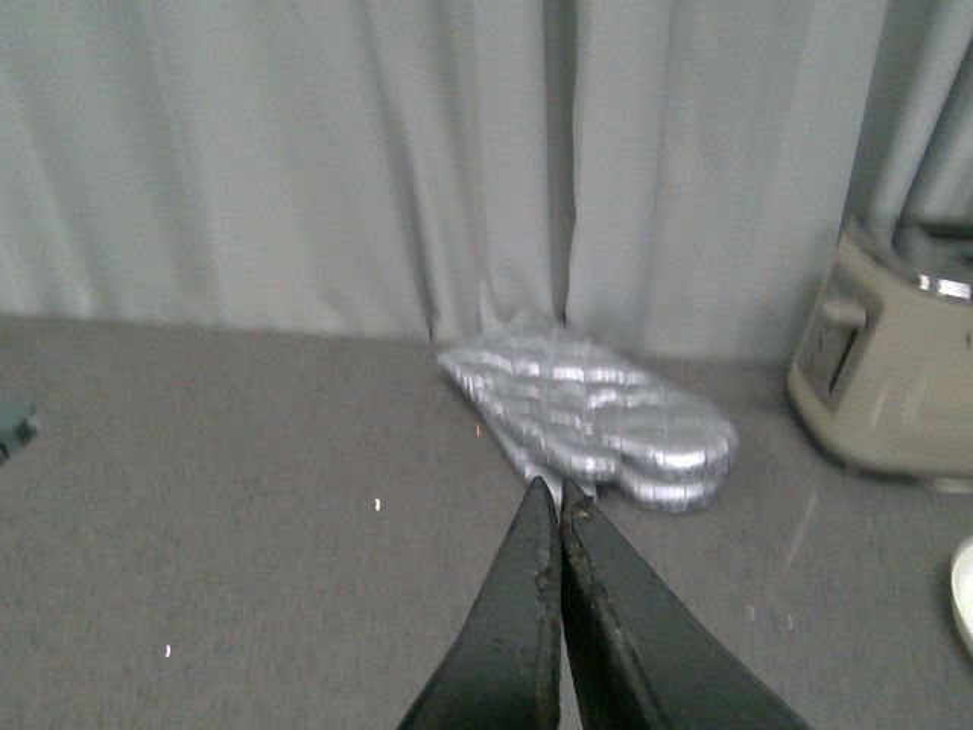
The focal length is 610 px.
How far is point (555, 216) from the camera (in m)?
0.610
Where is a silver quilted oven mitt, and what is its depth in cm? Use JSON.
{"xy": [572, 411], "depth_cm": 53.9}
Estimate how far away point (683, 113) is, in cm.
54.2
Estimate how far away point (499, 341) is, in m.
0.614
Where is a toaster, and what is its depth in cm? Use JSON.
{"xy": [879, 376], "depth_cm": 47.5}
